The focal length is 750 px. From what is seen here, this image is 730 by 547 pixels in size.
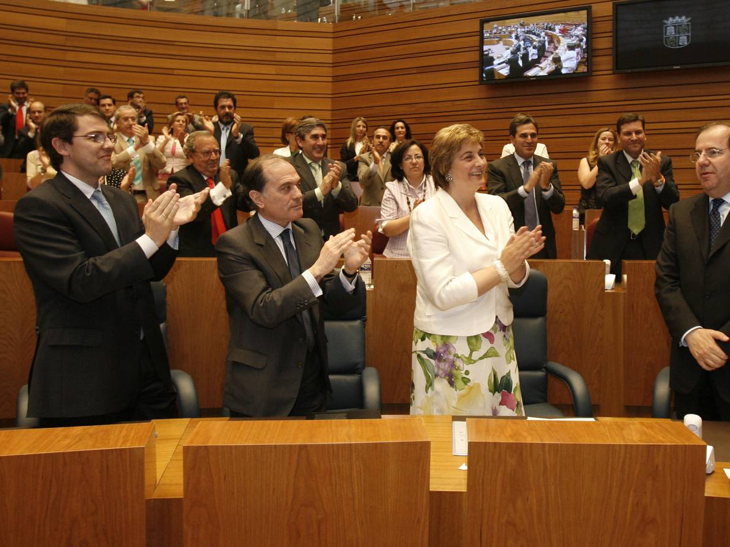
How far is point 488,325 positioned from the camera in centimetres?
247

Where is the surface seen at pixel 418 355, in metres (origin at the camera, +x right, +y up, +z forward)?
(0.18, -0.28, 2.55)

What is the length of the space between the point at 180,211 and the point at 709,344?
175cm

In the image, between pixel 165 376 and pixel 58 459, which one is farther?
pixel 165 376

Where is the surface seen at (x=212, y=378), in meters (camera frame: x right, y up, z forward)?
(-0.73, -0.50, 3.60)

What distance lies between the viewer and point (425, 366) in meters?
2.53

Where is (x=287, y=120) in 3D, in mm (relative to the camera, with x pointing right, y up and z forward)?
(-680, 1342, 6596)

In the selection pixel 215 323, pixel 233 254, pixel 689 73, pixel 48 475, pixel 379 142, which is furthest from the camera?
pixel 689 73

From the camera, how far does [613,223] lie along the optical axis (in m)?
4.45

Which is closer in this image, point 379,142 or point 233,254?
point 233,254

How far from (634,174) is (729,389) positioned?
88.8 inches

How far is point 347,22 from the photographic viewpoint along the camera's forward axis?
31.7 ft

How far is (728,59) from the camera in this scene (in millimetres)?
7130

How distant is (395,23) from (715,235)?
726 cm

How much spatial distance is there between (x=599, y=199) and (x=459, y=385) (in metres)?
2.37

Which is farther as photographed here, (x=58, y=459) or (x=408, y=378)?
(x=408, y=378)

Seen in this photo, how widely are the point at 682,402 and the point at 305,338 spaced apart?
4.50 ft

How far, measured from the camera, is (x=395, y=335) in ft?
11.9

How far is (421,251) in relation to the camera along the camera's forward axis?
250 centimetres

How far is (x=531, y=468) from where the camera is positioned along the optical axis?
141 centimetres

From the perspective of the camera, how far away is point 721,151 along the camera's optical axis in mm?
2555

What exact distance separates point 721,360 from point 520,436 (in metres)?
1.31

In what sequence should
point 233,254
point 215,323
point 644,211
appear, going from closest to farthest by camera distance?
point 233,254
point 215,323
point 644,211
